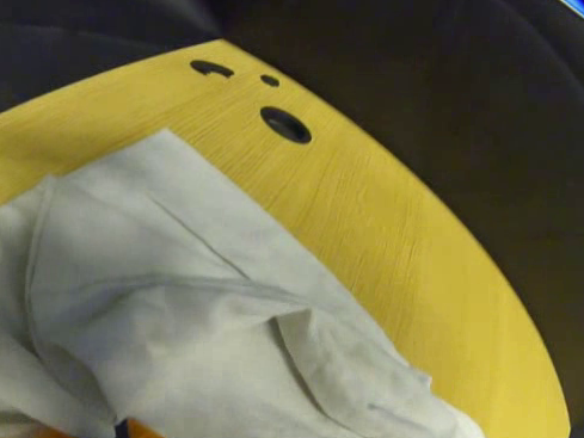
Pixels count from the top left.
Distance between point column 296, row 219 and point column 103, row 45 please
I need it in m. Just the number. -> 0.400
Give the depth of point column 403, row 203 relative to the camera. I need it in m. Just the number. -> 0.411
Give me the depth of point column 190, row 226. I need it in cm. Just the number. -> 20.0
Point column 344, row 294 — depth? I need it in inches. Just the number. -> 9.5
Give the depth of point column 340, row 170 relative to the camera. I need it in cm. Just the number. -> 37.1
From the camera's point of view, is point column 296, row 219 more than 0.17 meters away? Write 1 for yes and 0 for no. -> 1
